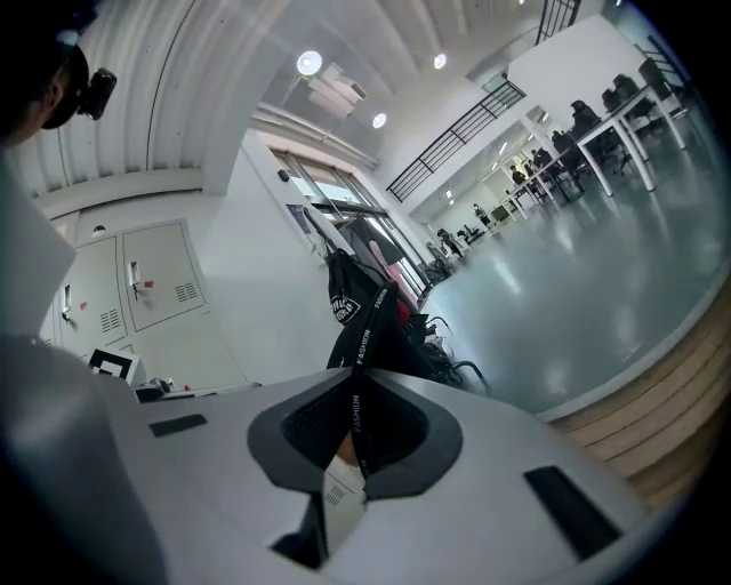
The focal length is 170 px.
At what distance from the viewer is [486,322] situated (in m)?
1.461

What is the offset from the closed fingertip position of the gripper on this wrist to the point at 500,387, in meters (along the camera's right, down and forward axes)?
(0.761, 0.500, 0.597)

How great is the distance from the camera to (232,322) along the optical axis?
881 mm

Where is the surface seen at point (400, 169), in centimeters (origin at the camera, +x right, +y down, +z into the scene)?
(143.2, -430.3, 560.8)

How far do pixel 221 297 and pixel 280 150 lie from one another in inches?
154.08

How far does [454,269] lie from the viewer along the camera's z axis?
4.870 meters

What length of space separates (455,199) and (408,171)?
262.3cm

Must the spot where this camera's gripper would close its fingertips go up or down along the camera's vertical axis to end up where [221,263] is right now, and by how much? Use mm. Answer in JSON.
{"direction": "up", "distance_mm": 209}

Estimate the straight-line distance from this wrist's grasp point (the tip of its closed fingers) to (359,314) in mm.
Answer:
648

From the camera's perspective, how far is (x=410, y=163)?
17.530 feet

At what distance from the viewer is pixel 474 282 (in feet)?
9.022

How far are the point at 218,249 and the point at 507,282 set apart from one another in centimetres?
311.6

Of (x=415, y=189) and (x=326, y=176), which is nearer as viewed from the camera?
(x=326, y=176)

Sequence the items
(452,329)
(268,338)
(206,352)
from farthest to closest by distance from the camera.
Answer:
(452,329) > (268,338) > (206,352)

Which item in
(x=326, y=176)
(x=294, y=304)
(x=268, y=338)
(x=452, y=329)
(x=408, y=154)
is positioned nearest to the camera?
(x=268, y=338)

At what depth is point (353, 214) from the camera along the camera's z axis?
3.632 m

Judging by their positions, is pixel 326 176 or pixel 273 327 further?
pixel 326 176

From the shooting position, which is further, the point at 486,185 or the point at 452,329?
the point at 486,185

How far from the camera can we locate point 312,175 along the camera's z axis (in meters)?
3.715

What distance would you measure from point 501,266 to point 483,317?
1.612m

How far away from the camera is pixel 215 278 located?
92.7 cm

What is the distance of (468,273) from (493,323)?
8.320 ft

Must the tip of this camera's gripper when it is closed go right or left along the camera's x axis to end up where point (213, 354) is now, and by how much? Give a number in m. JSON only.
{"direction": "left", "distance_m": 0.466}

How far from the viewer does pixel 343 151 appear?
176.65 inches

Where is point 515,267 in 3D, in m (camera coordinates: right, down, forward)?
(2.325, -0.271, 2.091)

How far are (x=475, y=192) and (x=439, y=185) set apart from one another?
219.7 cm

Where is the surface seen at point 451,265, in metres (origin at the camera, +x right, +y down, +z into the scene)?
(2.989, -0.673, 5.328)
